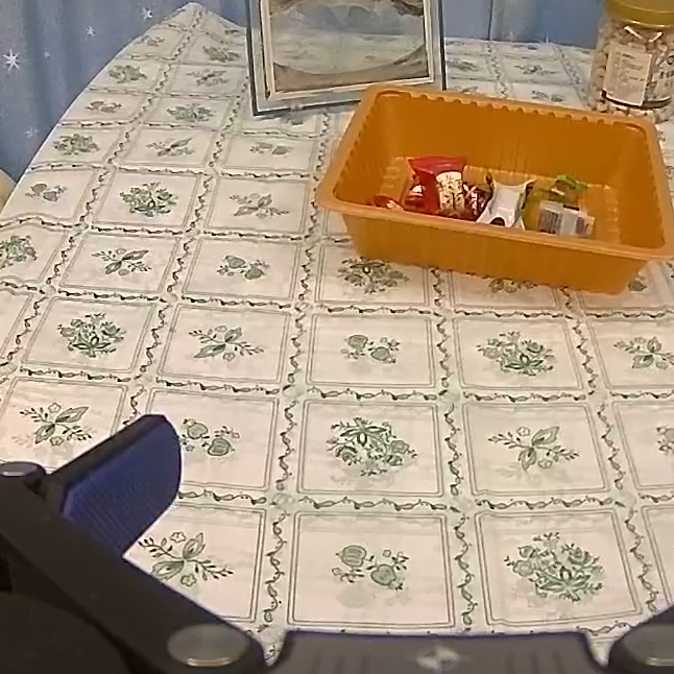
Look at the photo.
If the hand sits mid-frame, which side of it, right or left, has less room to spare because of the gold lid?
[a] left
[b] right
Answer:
[b] right
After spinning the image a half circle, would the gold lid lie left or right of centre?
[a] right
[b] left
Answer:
[b] left
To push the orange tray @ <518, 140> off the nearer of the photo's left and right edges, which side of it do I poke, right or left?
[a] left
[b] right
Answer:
[a] left
